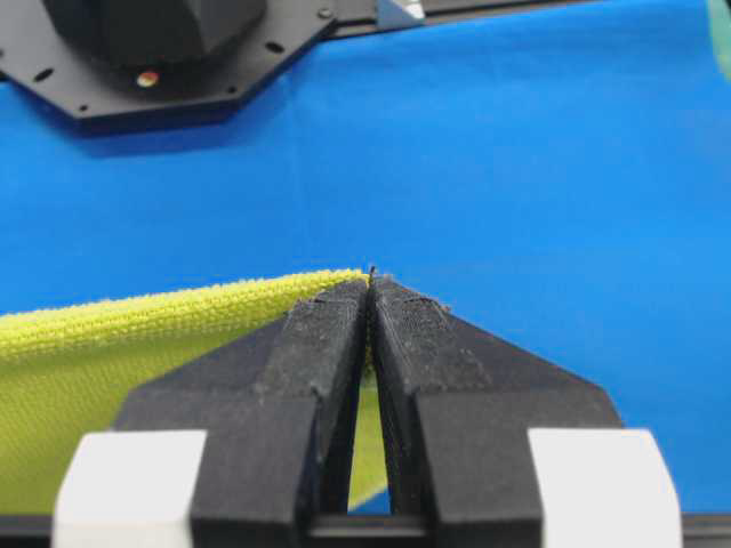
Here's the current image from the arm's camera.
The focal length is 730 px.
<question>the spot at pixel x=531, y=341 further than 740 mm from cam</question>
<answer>No</answer>
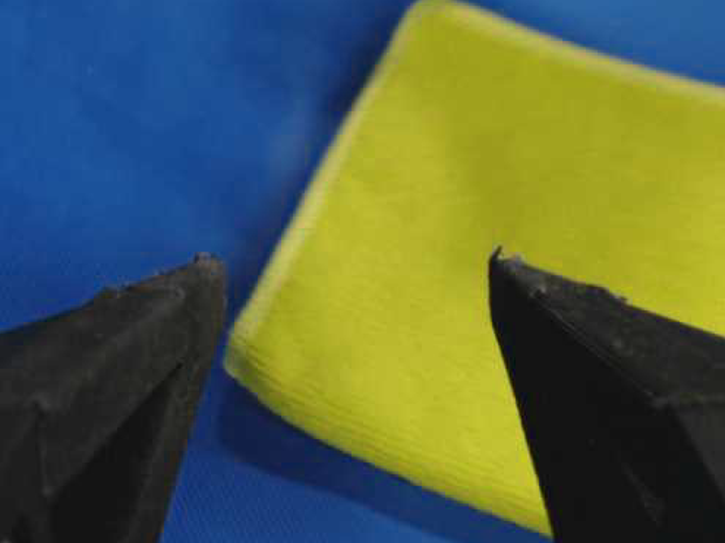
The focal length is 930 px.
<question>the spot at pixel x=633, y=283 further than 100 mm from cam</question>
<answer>Yes</answer>
